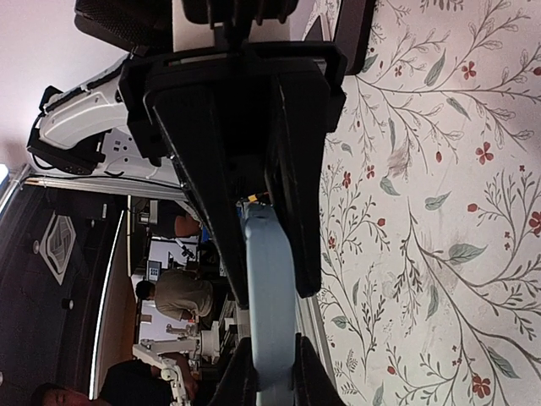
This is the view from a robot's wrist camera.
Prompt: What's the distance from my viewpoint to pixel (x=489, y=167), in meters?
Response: Its depth is about 0.143 m.

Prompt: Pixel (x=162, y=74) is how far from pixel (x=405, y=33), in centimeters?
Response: 23.7 cm or so.

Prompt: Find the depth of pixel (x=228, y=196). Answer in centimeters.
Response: Somewhere near 9.1 cm.

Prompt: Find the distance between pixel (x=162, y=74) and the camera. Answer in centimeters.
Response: Roughly 9.8 cm from the viewpoint.

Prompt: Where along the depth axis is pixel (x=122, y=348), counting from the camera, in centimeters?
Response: The camera is 343.5 cm from pixel (x=122, y=348).

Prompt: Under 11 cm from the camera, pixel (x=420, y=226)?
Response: No.

